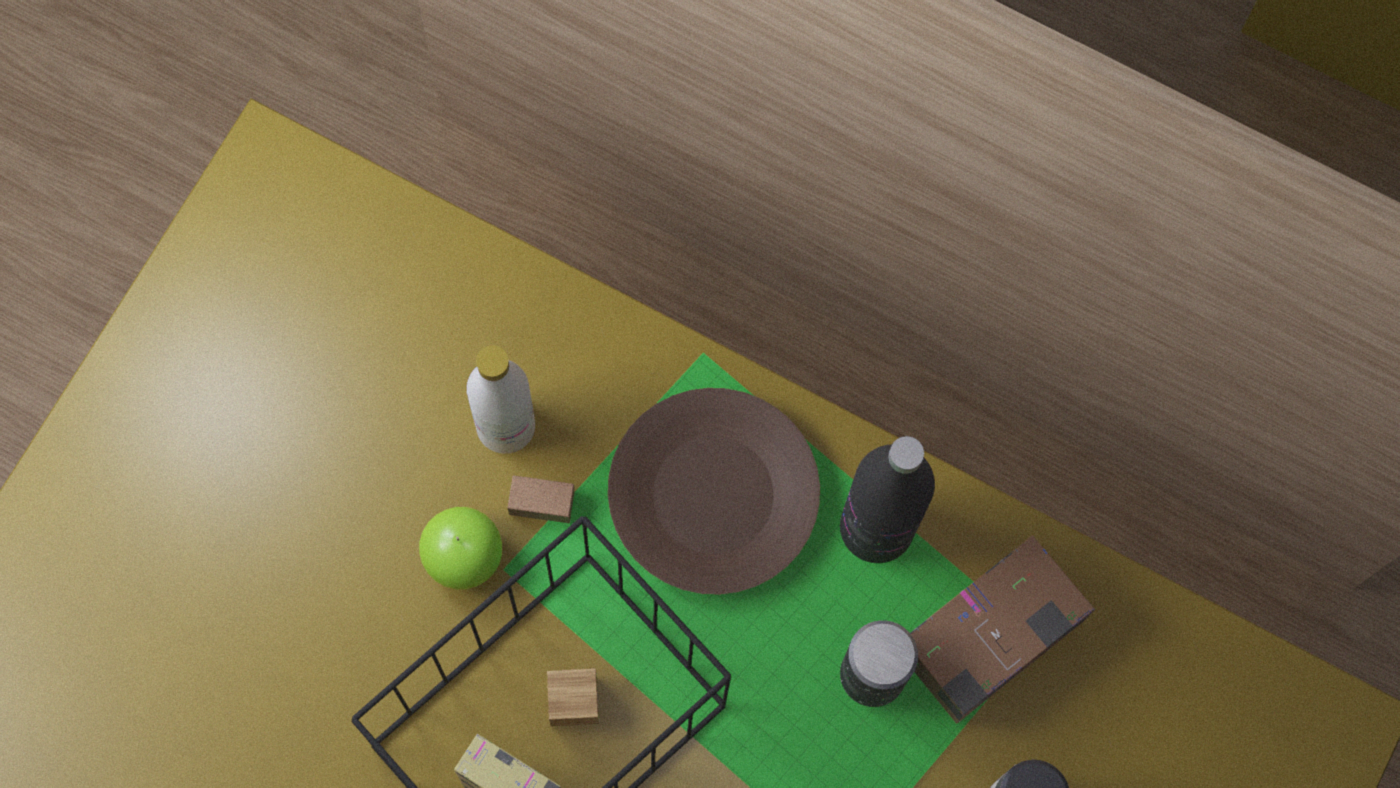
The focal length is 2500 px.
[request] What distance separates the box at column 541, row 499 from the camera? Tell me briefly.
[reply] It's about 2.49 m away.
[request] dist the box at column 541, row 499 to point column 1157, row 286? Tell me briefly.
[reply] approx 0.72 m
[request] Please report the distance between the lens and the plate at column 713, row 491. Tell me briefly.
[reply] Roughly 2.53 m from the viewpoint.
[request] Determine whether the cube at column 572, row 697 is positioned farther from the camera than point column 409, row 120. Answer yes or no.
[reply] No
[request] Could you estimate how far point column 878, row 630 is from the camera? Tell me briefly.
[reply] Approximately 2.37 m.
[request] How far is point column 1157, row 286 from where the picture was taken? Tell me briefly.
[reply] It's about 2.69 m away.
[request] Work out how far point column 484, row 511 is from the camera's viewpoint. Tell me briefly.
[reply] Estimated at 2.52 m.
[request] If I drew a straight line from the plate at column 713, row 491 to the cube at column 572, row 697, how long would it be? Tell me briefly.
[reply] The distance is about 0.26 m.
